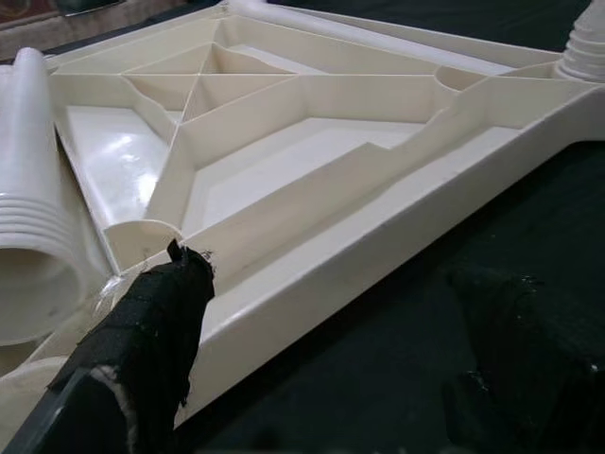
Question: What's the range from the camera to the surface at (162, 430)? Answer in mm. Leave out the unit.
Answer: 69

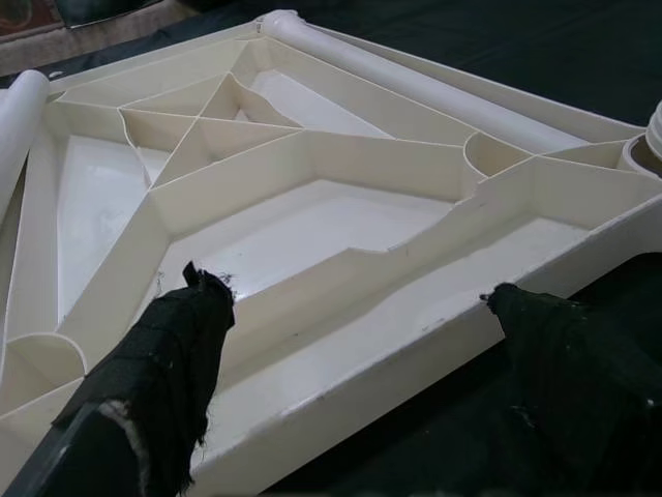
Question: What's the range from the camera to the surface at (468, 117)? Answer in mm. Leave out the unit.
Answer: 256

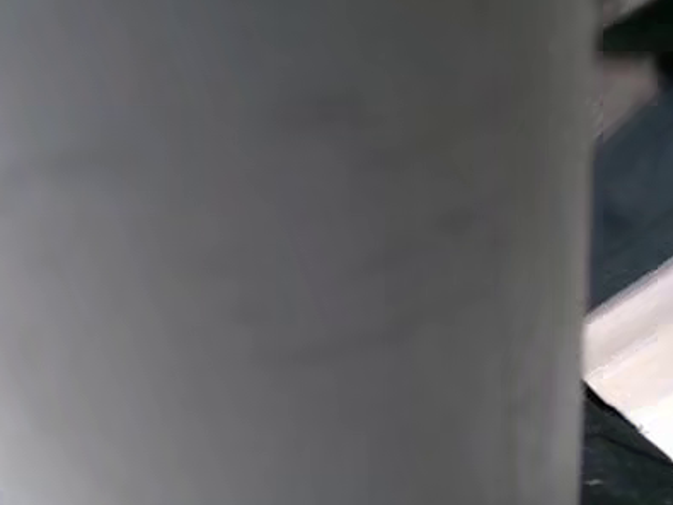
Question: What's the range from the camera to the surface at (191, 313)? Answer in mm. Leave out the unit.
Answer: 46

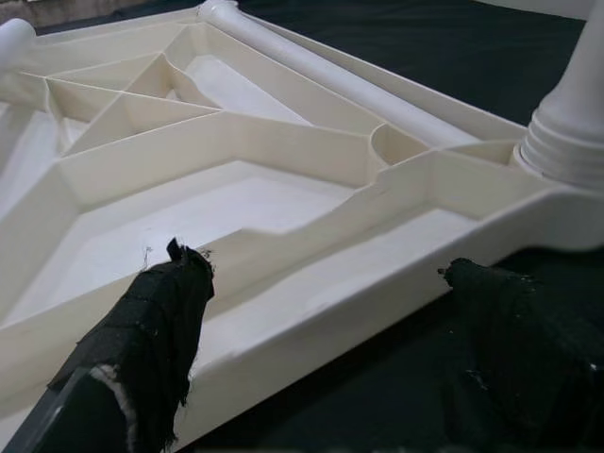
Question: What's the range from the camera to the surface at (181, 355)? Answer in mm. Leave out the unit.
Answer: 79

